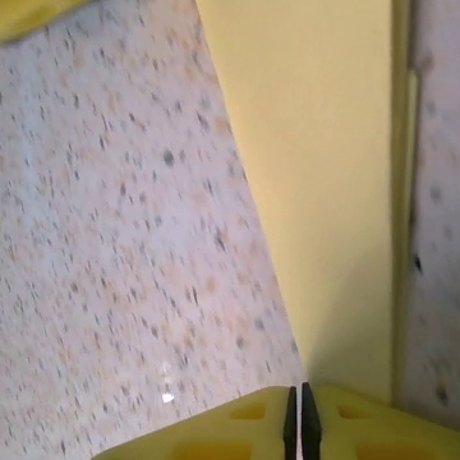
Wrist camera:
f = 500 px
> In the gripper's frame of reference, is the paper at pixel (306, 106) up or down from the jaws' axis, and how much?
up 5.3 cm
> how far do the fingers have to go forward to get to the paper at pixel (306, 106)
1.4 cm
